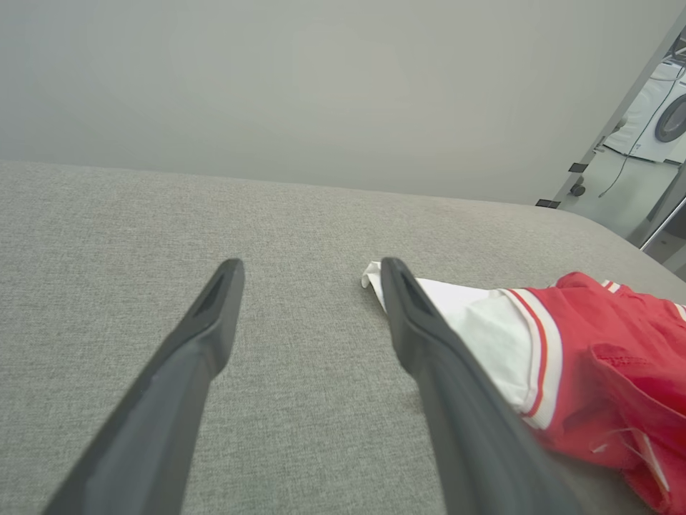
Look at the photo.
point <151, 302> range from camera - 20.4 cm
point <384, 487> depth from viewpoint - 17.0 cm
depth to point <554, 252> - 43.5 cm
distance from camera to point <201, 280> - 23.0 cm
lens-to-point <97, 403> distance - 15.3 cm
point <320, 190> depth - 41.5 cm
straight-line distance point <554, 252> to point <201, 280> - 39.9 cm
